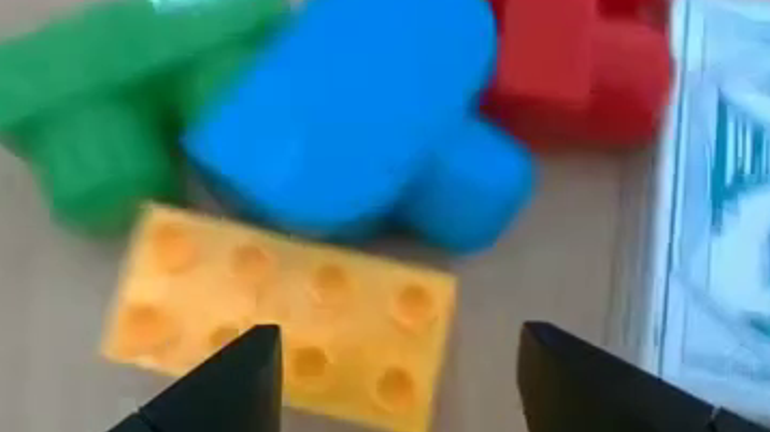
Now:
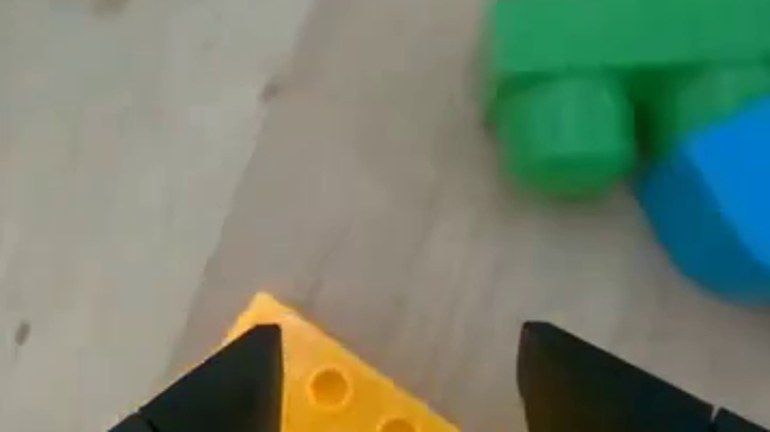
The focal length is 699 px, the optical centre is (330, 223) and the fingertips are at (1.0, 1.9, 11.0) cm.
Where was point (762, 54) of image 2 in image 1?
[227, 36]
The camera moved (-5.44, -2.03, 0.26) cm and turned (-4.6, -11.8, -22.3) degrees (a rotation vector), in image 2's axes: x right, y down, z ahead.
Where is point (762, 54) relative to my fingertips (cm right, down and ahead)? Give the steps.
Match in image 1: (227, 36)
Lens distortion: small
Corrected for the turn = (227, 36) rotated by (4.6, 11.8, 22.3) degrees = (459, -23)
Parallax in x = 459 − 762 = -303 px
Pixels from centre = 459 − 330 = 129 px
Depth = (focal length × move right − pixels from centre × move ahead) ÷ parallax = (699 × (-5.44) − 129 × 0.26) ÷ (-303) = (-3802.56 − 33.54) ÷ (-303) = -3836.1 ÷ (-303) = 12.7 cm
Right of the camera = (x − centre x) × depth ÷ focal length = (762 − 330) × 12.7 ÷ 699 = 7.8 cm
Down from the camera = (y − centre y) × depth ÷ focal length = (54 − 223) × 12.7 ÷ 699 = -3.1 cm
Offset = (right, down, depth) − fingertips = (7.8, -3.1, 12.7) − (1.0, 1.9, 11.0) = (6.8, -5.0, 1.7) cm
Between the fingers? no
